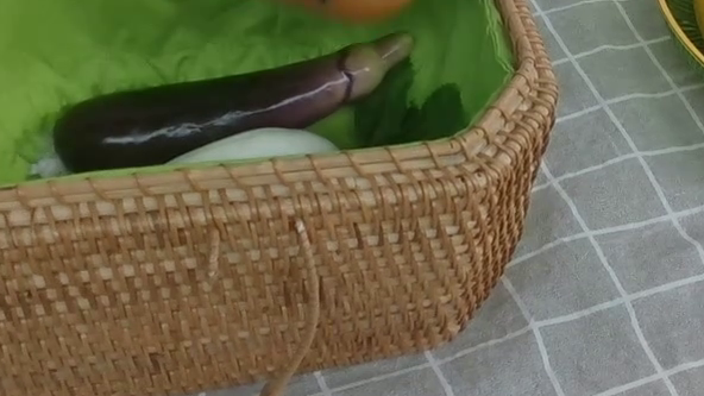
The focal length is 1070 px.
**Question:** How far from the camera would you say the spot at column 595, row 100 is in inches?
**Answer:** about 23.8 in

**Question:** how far the spot at column 131, row 332 from the spot at column 231, row 79
Give it in inches.
**Answer:** about 5.3 in

**Question:** What depth would a depth sensor at the camera report for the spot at column 303, row 51 in inches?
**Answer:** about 20.2 in

